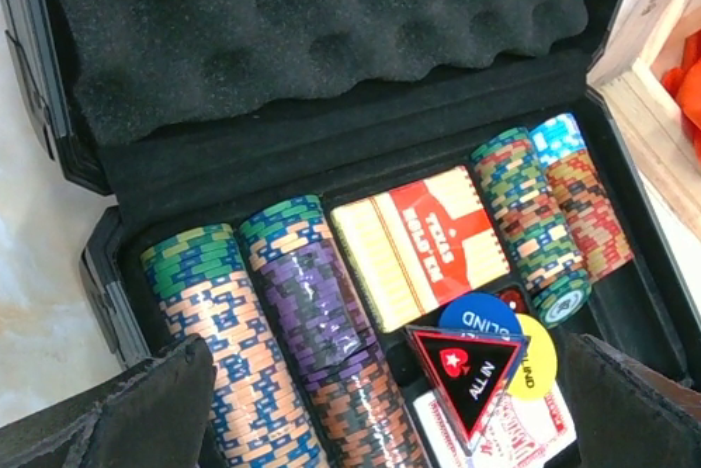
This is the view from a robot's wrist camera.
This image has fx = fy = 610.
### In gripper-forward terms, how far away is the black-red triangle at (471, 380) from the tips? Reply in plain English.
The along-axis distance from the fingertips to the black-red triangle at (471, 380) works out to 2.8 inches.

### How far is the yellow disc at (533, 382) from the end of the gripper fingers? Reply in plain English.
The distance from the fingertips to the yellow disc at (533, 382) is 7.9 inches.

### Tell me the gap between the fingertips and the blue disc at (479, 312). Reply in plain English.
Distance from the claw tips to the blue disc at (479, 312) is estimated at 7.0 inches.

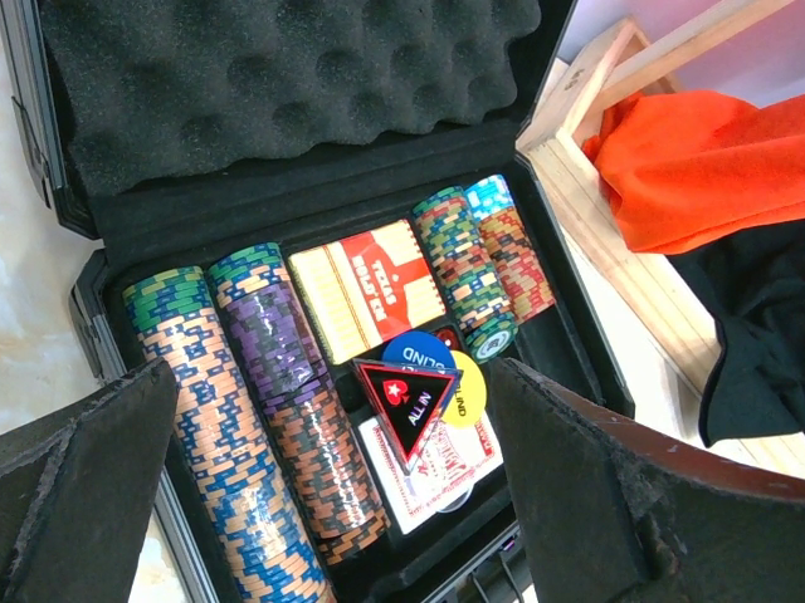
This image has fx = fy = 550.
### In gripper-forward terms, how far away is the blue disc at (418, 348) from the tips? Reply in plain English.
The along-axis distance from the fingertips to the blue disc at (418, 348) works out to 4.2 inches.

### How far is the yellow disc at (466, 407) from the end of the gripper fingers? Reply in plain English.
The distance from the fingertips to the yellow disc at (466, 407) is 8.1 inches.

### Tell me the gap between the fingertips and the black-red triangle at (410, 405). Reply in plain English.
Distance from the claw tips to the black-red triangle at (410, 405) is estimated at 6.6 inches.

